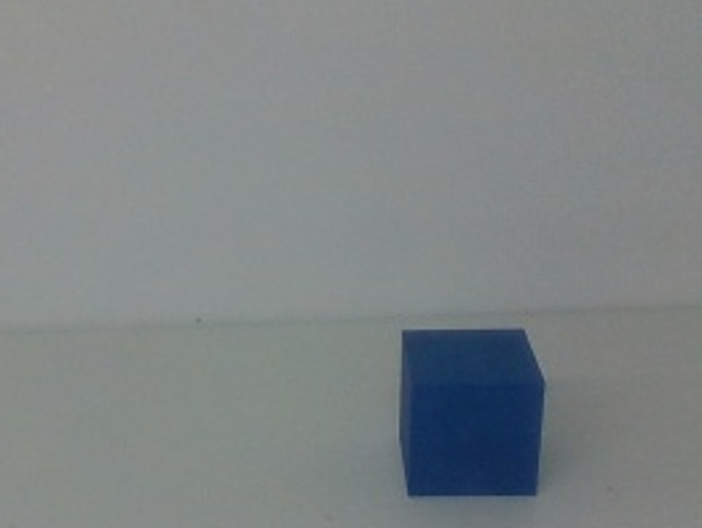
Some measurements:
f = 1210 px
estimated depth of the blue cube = 0.472 meters
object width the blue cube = 0.054 meters
